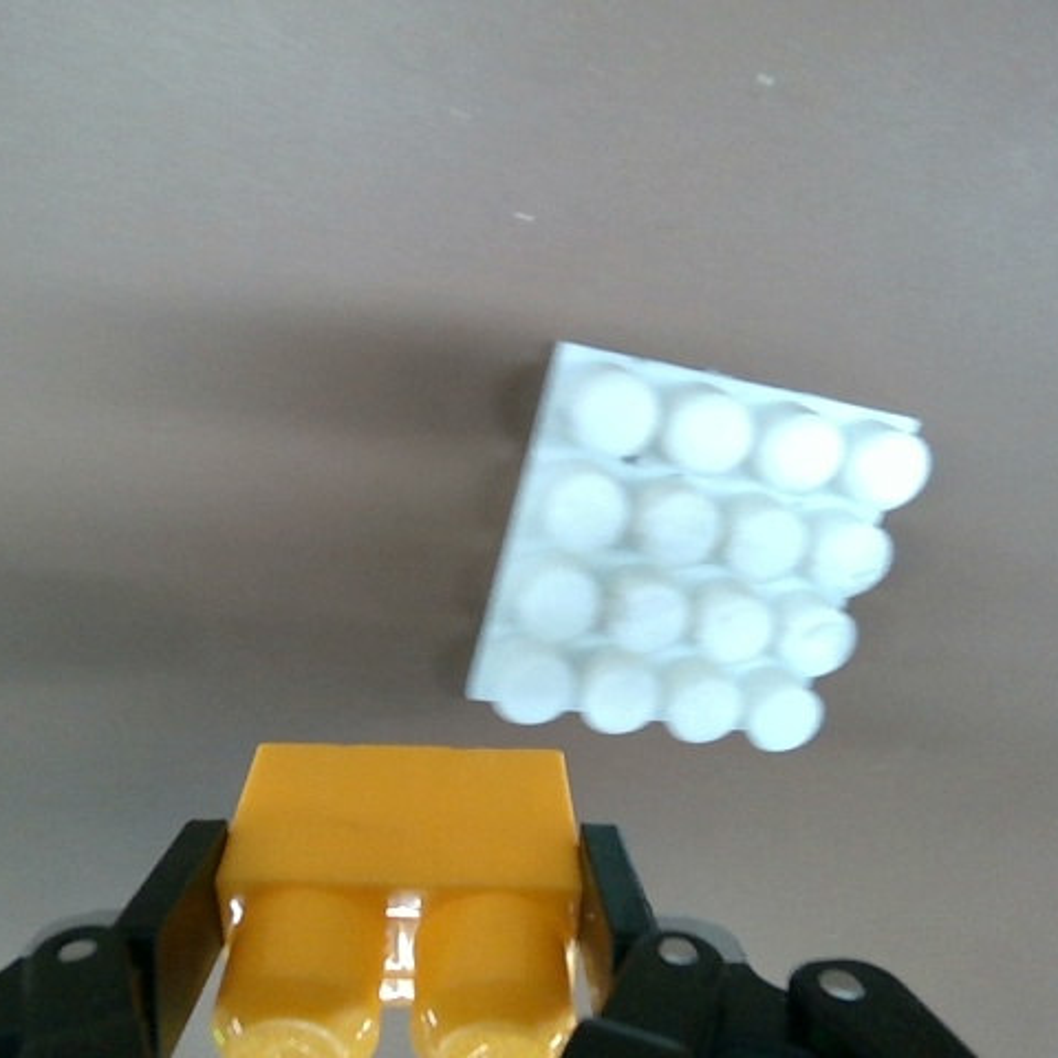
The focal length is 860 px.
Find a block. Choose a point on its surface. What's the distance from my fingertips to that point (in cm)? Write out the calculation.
Where the fingertips would meet: at (402, 861), depth ≈ 16.4 cm
Block: at (693, 541), depth ≈ 27.3 cm
Forward = object depth − fingertip depth = 27.3 − 16.4 = 10.9 cm
Right of the fingertips ≈ 8.6 cm
Down from the fingertips ≈ -6.1 cm
Distance = √(forward² + right² + down²) = √(10.9² + 8.6² + (-6.1)²) = 15.2 cm
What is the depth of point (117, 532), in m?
0.27
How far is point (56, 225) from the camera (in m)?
0.23
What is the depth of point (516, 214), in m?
0.25
